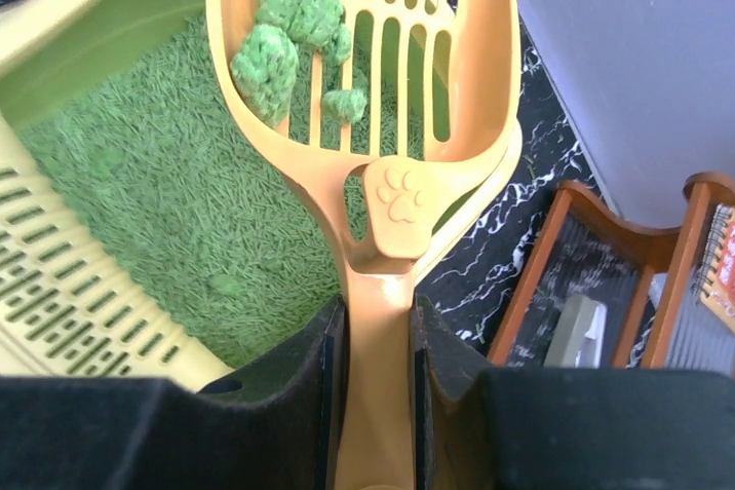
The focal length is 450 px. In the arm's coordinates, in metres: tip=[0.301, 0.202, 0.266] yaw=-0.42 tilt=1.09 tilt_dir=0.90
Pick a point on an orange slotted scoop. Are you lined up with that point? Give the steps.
Orange slotted scoop: at (412, 189)
Spot straight below the gripper: (262, 314)
Gap right in the picture ≈ -0.009 m, ignoring height (the point only appears right of the landing spot because of the viewpoint)
Gap up in the picture ≈ 0.028 m
Picture right, in the arm's axes = (cos(yaw), sin(yaw)) = (cos(-0.42), sin(-0.42)) = (0.913, -0.408)
Picture up, in the arm's axes = (-sin(yaw), cos(yaw)) = (0.408, 0.913)
Move = gap right × picture right + gap up × picture up = -0.009 × (0.913, -0.408) + 0.028 × (0.408, 0.913) = (0.003, 0.029) m
New position = tip + move = (0.301, 0.202) + (0.003, 0.029) = (0.304, 0.231) m
Distance to move = √(0.003² + 0.029²) = 0.029 m
Lined up (within 0.02 m)? 0.029 ≥ 0.02, so no
